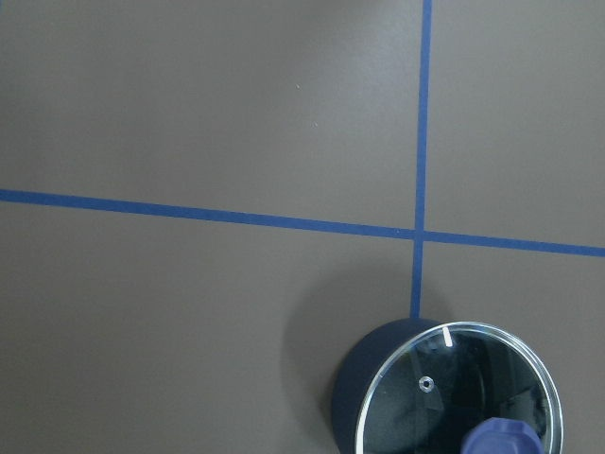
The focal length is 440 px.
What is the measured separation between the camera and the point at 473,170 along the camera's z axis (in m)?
0.45

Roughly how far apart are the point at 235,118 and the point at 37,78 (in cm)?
17.0

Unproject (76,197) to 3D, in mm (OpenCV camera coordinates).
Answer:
(-192, -27, 372)

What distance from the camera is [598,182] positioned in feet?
1.58

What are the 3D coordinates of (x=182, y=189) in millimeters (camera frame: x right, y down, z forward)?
(-107, -35, 391)

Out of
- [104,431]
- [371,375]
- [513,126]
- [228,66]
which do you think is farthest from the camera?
[513,126]

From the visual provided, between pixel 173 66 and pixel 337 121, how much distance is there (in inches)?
6.28

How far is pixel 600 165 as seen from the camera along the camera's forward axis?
19.08 inches

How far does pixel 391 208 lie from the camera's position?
43.1 centimetres

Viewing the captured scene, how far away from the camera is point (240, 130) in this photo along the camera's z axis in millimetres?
406

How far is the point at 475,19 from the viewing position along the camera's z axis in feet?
1.52

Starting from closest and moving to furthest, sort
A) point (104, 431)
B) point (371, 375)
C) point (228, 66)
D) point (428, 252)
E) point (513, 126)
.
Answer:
point (371, 375) < point (104, 431) < point (228, 66) < point (428, 252) < point (513, 126)

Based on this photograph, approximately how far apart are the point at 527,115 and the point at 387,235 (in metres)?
0.21

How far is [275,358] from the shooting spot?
39.7 centimetres

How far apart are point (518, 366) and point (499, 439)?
96mm

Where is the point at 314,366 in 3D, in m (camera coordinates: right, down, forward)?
(0.011, 0.127, 0.404)

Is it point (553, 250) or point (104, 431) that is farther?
point (553, 250)

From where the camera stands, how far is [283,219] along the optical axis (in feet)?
1.34

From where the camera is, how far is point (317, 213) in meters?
0.42

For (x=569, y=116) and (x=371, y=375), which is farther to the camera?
(x=569, y=116)

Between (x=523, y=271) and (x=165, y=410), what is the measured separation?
373 millimetres

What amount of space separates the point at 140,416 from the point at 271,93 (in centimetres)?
31.0

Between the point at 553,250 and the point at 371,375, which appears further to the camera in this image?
the point at 553,250
